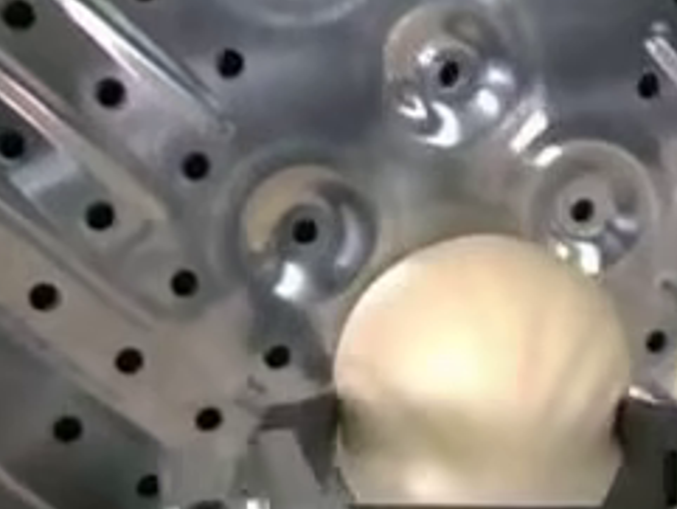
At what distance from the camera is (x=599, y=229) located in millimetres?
246

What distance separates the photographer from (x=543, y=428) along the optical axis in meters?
0.22

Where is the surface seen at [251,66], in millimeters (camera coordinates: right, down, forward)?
(-20, -46, 224)

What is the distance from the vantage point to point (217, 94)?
224mm

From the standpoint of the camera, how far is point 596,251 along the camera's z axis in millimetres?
246

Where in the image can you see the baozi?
(478,352)

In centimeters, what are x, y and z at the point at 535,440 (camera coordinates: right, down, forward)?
(4.8, 4.5, 22.2)

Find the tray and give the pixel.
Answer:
[94, 102]

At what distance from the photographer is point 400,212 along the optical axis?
0.783 ft

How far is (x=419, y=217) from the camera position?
239 mm

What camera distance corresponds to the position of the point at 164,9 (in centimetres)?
21.7

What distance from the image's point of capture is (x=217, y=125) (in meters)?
0.23
